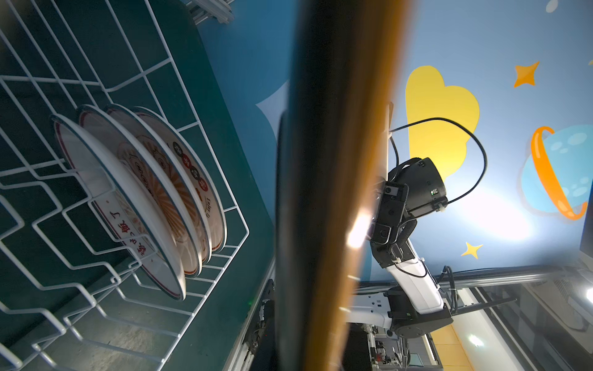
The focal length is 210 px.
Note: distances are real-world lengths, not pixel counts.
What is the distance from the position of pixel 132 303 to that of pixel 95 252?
83 mm

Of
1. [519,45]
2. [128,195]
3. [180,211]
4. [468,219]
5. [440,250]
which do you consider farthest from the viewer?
[440,250]

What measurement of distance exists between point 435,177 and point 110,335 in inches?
18.22

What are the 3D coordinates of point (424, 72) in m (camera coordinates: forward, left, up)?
(0.568, -0.363, 0.340)

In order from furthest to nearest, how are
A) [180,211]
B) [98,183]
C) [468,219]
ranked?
[468,219] → [98,183] → [180,211]

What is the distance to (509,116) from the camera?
0.57 metres

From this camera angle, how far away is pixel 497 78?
0.54 m

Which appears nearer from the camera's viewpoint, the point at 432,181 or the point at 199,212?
the point at 199,212

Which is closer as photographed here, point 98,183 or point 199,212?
point 199,212

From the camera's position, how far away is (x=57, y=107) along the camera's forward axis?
252 millimetres

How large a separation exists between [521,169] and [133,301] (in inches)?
38.73

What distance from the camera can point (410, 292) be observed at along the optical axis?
0.40 metres

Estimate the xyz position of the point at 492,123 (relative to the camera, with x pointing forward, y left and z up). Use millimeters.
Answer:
(585, -565, 217)

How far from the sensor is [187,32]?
52.8 cm

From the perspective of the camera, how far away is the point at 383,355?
49.4cm

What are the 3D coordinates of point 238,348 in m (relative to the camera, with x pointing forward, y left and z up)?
(0.476, 0.123, -0.305)

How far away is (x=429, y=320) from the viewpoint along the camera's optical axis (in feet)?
1.42

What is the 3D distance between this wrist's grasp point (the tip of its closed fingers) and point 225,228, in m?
0.17

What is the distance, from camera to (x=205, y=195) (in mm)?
212

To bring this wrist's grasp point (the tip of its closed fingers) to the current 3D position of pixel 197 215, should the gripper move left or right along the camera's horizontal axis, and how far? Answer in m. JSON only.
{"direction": "left", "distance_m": 0.089}

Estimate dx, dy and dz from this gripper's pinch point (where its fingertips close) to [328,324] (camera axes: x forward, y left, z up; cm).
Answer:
(-4.1, -1.0, 2.3)

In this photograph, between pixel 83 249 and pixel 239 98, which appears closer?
pixel 83 249

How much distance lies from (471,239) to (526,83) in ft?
1.46

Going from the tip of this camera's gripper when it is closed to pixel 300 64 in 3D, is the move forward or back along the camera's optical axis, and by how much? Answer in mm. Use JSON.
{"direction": "back", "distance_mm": 46}

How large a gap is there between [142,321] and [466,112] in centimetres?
86.5

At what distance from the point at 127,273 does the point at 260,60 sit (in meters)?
0.61

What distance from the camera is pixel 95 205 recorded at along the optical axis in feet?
0.87
